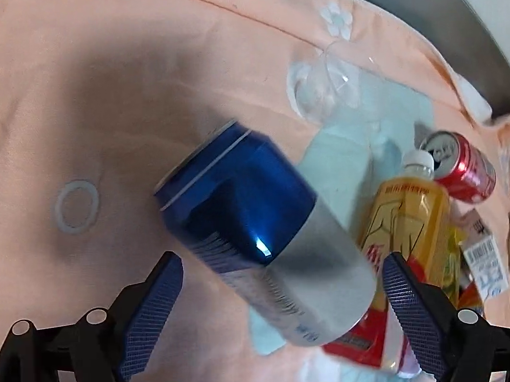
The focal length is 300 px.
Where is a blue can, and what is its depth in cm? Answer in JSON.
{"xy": [236, 201], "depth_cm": 11.0}
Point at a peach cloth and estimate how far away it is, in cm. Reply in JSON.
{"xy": [76, 32], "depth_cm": 13.6}
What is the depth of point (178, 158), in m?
0.17
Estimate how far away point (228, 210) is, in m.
0.11
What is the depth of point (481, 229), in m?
0.28
